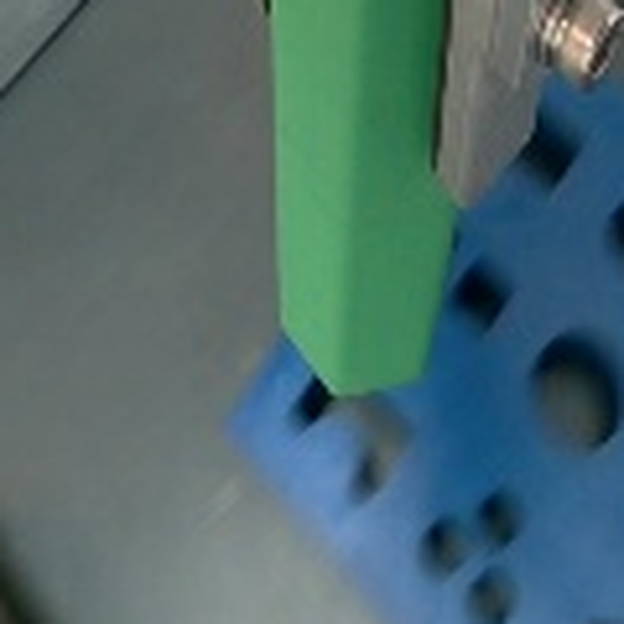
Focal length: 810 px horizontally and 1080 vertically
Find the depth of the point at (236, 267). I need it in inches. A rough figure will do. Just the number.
19

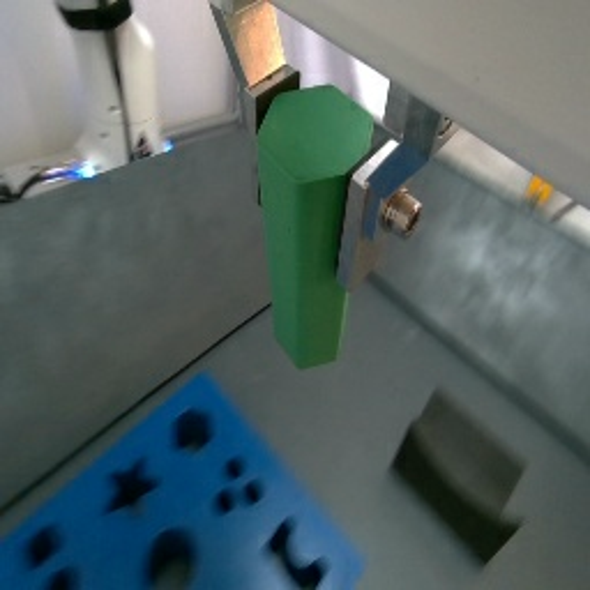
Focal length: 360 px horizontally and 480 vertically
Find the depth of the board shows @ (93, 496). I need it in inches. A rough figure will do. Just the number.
13

